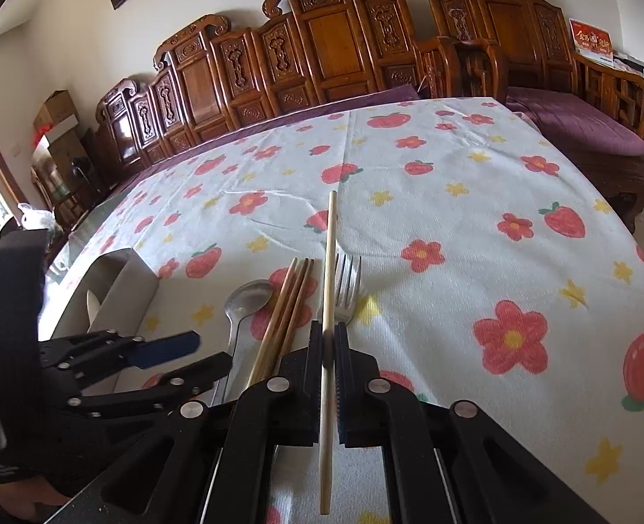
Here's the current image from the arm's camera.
**Question:** Point (145, 83) and point (485, 96): which is further from the camera?
**Answer:** point (145, 83)

**Question:** Is it point (157, 185) or point (246, 83) that's closer to the camera?
**Answer:** point (157, 185)

**Question:** distance camera point (137, 89)
Use m.
**Answer:** 1.138 m

**Question:** So is point (214, 227) further from the camera than 0.2 m, would you say? True or false?
**Answer:** true

**Question:** How far away from the viewer does point (406, 381) sit? Use m.
**Answer:** 0.149 m

